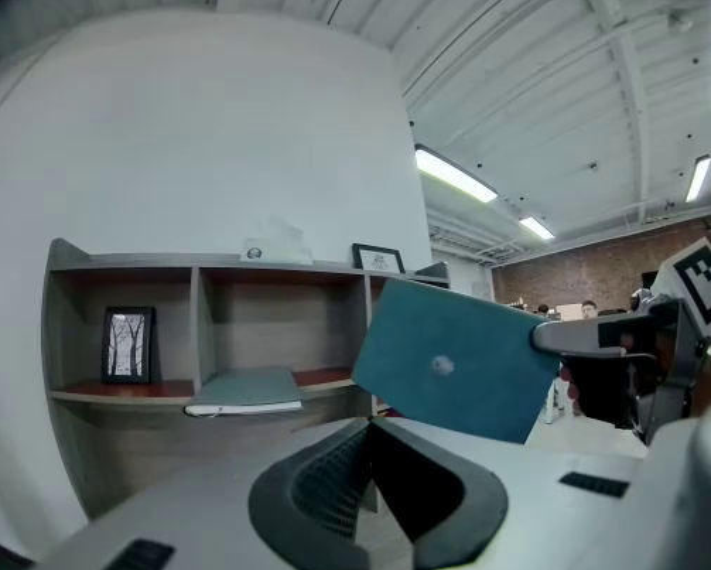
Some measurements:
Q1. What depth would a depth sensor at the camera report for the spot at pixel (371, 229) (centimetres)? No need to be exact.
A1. 62 cm.

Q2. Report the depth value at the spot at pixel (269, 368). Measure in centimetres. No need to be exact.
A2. 43 cm.

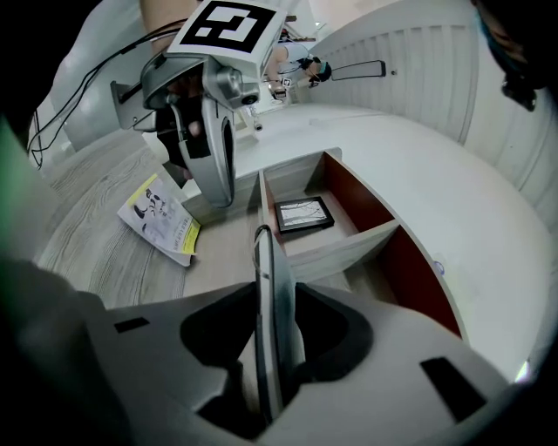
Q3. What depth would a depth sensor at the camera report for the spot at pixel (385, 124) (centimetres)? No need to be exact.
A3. 84 cm.

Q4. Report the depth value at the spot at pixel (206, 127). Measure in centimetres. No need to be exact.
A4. 8 cm.

